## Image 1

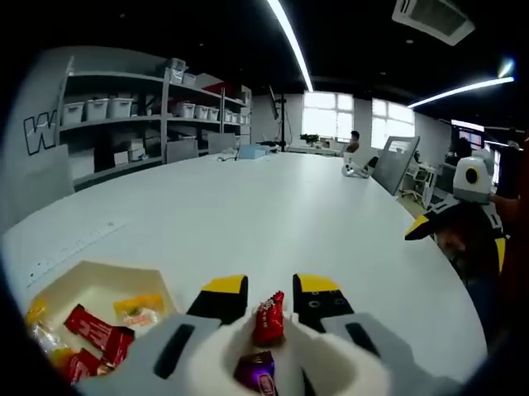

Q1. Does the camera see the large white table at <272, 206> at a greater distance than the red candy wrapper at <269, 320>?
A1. yes

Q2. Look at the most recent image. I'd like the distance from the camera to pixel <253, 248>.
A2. 225 millimetres.

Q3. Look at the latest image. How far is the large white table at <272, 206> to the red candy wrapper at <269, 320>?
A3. Straight line: 279 millimetres.

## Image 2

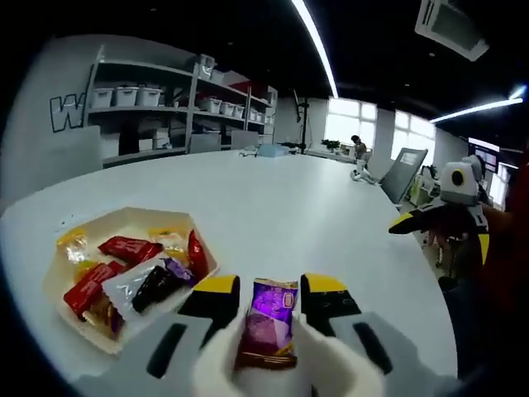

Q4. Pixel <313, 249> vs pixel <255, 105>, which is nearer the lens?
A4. Pixel <313, 249> sits closer.

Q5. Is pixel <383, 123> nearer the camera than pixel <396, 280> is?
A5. no

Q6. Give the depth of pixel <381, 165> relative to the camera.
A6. It's roughly 4625 millimetres from the lens.

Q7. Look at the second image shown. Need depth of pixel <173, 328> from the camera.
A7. About 47 millimetres from the camera.

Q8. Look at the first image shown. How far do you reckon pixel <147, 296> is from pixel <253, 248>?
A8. About 148 millimetres apart.

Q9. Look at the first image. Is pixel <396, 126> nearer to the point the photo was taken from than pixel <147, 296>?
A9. no

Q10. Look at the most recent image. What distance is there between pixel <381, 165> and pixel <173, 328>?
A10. Best guess: 5949 millimetres.

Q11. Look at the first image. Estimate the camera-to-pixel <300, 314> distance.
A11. It's roughly 66 millimetres from the lens.

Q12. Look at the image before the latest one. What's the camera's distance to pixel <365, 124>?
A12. 4576 millimetres, roughly.

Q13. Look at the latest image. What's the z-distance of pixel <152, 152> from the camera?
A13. Approximately 1786 millimetres.

